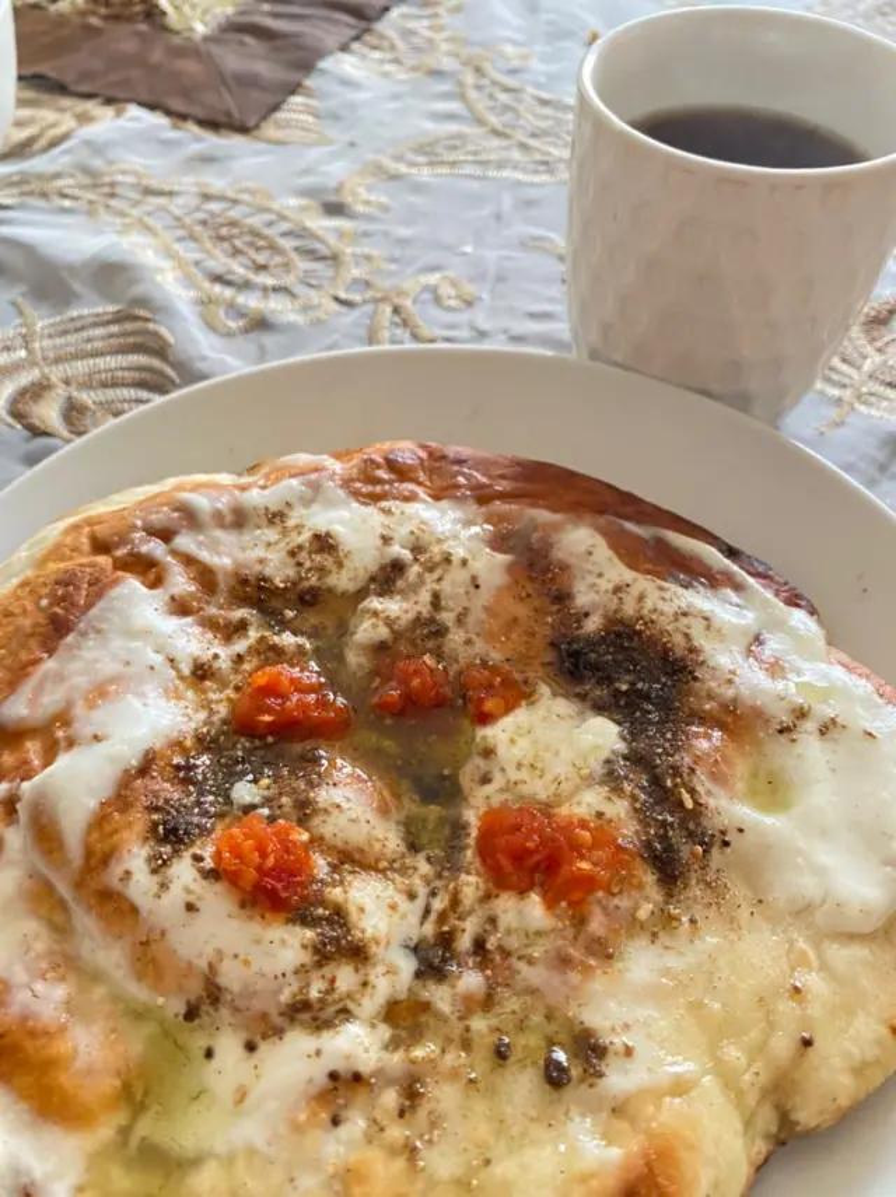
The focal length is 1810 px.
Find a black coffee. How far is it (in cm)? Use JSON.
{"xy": [749, 139], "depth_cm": 46.7}
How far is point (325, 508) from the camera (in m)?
0.41
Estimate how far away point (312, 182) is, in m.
0.61
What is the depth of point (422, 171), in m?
0.62
